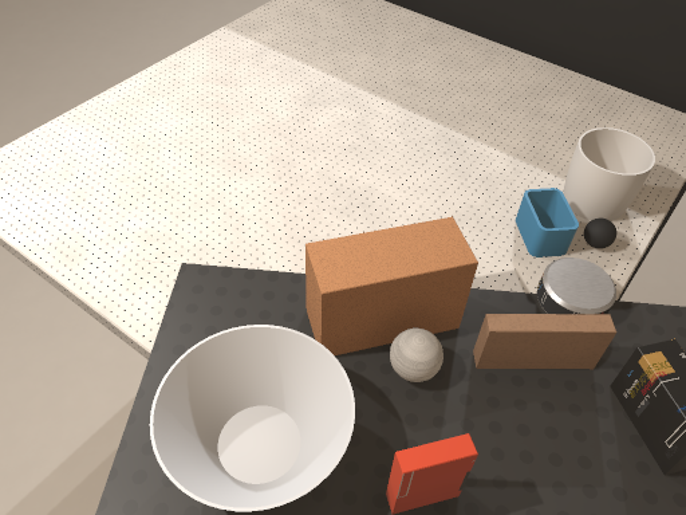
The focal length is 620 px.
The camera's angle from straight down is 42 degrees.
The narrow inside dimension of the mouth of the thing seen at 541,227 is 4.4 cm.
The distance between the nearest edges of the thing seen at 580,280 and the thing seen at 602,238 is 4.9 cm.
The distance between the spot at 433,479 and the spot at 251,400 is 20.5 cm.
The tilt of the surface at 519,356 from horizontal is 90 degrees.
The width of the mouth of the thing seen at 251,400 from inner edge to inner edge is 17.7 cm.
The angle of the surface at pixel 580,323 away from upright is 89 degrees.
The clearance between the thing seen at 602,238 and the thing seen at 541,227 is 2.2 cm.
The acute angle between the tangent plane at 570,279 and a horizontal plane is 0 degrees.
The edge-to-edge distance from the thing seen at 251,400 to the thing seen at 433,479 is 4.1 cm.
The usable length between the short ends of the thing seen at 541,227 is 6.8 cm.
